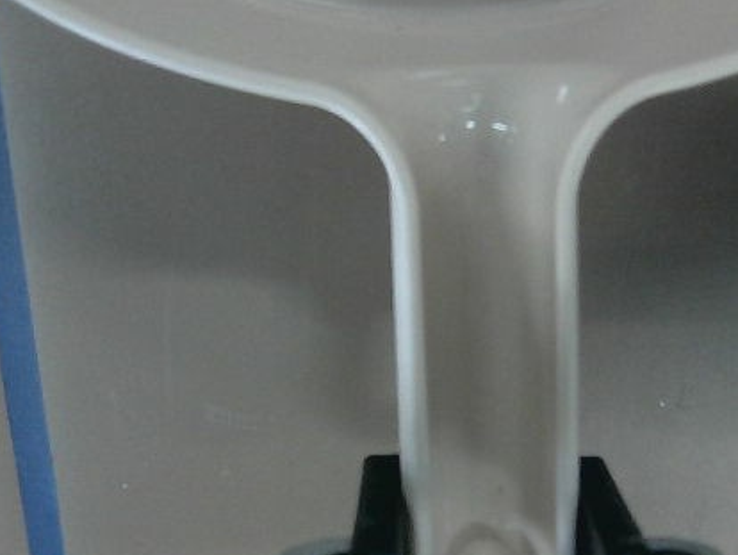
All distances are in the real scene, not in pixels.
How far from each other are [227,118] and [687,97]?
109 millimetres

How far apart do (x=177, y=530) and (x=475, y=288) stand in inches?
5.15

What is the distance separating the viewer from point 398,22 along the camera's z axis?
0.635ft

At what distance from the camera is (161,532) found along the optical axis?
239mm

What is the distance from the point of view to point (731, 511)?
9.17 inches

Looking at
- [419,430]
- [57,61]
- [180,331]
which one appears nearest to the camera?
[419,430]

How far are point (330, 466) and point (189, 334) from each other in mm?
53

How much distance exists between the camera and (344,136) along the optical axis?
199 mm

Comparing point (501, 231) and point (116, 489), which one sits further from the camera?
point (116, 489)

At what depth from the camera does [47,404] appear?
0.742 ft

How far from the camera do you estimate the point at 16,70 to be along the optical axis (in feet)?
0.645

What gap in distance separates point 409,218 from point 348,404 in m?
0.091

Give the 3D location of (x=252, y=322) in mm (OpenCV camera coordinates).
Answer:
(-30, 11, 216)

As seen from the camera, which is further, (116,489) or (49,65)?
(116,489)

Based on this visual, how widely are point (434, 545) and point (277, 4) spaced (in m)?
0.122

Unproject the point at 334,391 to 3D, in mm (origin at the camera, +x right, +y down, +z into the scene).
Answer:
(-9, 30, 223)

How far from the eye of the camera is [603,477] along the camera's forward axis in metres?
0.142

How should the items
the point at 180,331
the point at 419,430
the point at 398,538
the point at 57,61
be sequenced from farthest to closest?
the point at 180,331 → the point at 57,61 → the point at 419,430 → the point at 398,538

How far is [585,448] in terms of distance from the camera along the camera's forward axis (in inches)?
8.95

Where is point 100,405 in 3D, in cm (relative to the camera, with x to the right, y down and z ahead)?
(-7.1, 3.4, 22.6)

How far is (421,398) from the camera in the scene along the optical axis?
0.495 feet

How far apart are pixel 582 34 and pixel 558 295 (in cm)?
6.4

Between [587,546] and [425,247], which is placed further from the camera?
[425,247]
